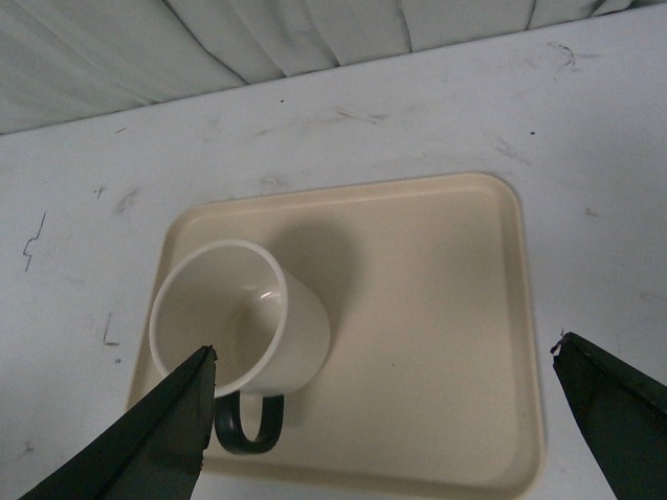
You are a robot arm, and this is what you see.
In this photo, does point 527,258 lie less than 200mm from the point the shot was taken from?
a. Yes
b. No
b. No

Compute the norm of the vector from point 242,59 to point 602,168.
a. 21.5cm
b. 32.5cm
b. 32.5cm

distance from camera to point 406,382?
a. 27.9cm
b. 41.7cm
a. 27.9cm

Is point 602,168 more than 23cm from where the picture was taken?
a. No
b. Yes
b. Yes

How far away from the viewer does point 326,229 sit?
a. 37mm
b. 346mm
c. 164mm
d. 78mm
b. 346mm

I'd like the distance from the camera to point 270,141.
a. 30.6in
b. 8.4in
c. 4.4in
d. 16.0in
d. 16.0in

